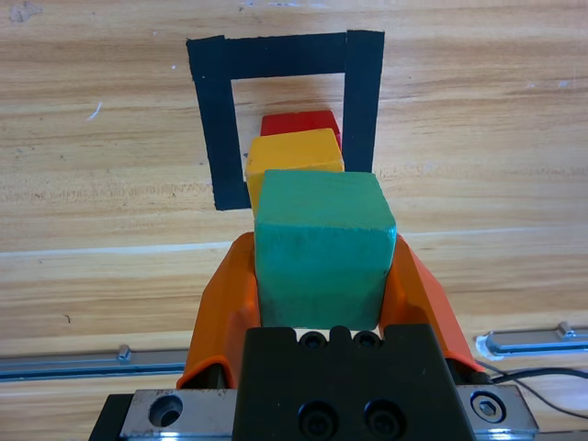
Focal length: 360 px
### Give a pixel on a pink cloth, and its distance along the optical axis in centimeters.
pink cloth not found

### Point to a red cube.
(x=299, y=123)

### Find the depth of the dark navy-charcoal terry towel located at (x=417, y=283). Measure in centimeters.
no dark navy-charcoal terry towel in this image

